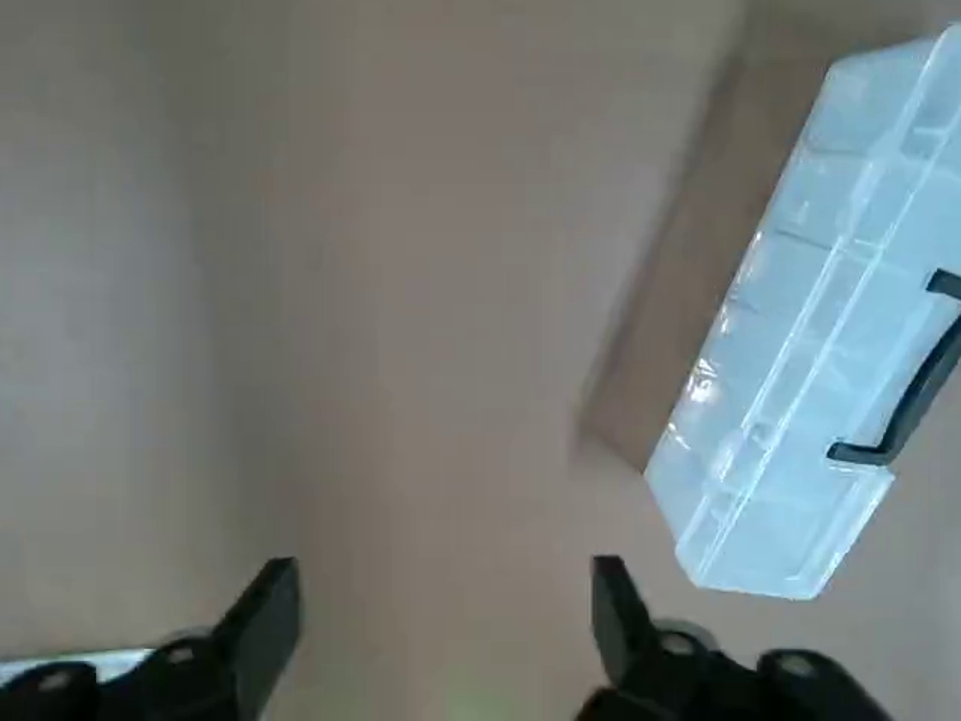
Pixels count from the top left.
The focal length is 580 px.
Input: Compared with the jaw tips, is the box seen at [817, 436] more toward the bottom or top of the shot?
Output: top
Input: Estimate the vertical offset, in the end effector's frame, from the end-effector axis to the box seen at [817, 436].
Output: down 24 mm
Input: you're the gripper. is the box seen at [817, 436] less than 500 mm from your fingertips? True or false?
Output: true
